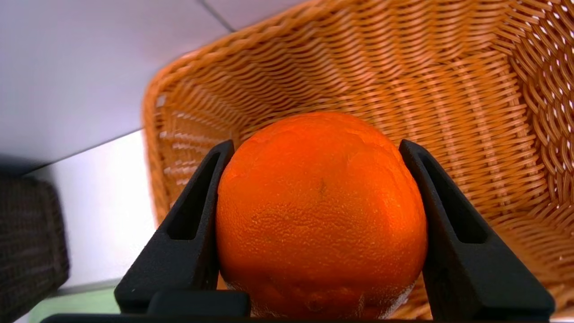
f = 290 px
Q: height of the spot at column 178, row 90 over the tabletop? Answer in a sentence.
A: It's 3.3 inches up.
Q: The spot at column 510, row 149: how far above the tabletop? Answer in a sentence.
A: Its height is 0.7 inches.
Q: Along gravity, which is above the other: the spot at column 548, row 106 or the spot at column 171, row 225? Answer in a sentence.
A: The spot at column 171, row 225 is higher.
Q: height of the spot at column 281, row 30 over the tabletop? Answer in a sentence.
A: It's 3.8 inches up.
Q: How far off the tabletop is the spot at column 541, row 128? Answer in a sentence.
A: It's 1.0 inches up.
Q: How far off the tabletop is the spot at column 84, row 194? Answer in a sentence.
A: It's 0.0 inches up.
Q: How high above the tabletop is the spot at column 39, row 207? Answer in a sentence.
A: It's 1.4 inches up.
